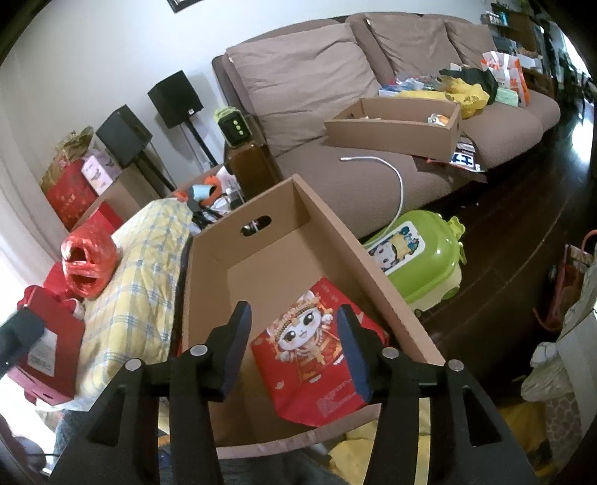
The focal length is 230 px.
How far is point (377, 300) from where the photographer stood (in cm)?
24.1

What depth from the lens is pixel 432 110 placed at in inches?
20.52

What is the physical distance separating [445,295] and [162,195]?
49.59 inches

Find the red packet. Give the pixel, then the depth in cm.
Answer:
(313,354), 25.8 cm

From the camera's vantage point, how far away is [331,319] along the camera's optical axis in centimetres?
27.9

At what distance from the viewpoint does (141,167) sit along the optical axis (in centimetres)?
88.2

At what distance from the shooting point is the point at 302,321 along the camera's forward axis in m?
0.308

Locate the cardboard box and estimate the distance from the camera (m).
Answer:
[358,261], 0.247 m

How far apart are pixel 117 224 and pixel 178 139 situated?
1.870ft

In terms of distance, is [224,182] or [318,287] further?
[224,182]

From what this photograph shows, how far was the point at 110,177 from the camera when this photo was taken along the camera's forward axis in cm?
68.7

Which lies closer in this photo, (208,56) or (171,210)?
(171,210)

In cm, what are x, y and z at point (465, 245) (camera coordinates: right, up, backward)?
(67.0, 0.1, -71.2)

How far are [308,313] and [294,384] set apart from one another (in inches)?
4.01

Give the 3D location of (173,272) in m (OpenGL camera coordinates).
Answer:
(-0.182, -0.040, -0.319)

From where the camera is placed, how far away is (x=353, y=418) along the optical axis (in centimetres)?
13.3

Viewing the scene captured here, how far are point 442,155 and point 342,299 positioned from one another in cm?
44.5

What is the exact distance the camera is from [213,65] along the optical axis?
0.818 metres

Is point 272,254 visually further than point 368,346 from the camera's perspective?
Yes
